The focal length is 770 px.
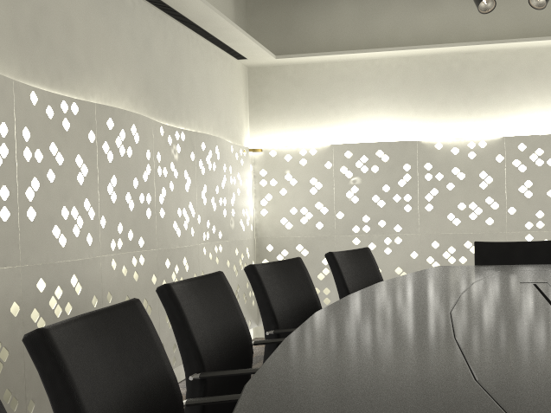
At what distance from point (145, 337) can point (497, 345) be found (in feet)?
2.18

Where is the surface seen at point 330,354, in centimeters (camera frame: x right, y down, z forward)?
(10, 27, 137)

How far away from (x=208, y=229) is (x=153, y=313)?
97 centimetres

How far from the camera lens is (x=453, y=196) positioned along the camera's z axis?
526 cm

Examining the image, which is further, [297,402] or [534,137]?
[534,137]

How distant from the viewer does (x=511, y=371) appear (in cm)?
117

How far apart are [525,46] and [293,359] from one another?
4.43 meters

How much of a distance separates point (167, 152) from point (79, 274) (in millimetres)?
1167

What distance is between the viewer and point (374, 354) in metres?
1.36

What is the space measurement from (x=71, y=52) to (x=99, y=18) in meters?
0.33

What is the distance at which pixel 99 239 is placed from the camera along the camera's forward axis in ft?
10.9

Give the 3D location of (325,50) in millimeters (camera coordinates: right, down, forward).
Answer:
(368, -1134, 5641)

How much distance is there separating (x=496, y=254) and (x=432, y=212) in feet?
5.06

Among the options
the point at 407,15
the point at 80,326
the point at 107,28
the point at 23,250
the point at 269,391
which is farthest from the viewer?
the point at 407,15

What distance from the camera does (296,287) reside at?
2.72 metres

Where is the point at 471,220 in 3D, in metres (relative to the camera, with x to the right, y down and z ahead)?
(1.35, 0.09, 5.21)

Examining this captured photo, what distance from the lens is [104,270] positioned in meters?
3.34

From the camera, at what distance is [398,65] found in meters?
5.51

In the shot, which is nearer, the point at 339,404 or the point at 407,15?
the point at 339,404

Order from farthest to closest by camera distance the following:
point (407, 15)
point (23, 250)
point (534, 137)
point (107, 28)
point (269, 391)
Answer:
point (407, 15)
point (534, 137)
point (107, 28)
point (23, 250)
point (269, 391)

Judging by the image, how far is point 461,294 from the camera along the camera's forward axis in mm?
2309

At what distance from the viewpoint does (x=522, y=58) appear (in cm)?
529

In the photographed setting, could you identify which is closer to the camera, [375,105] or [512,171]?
[512,171]
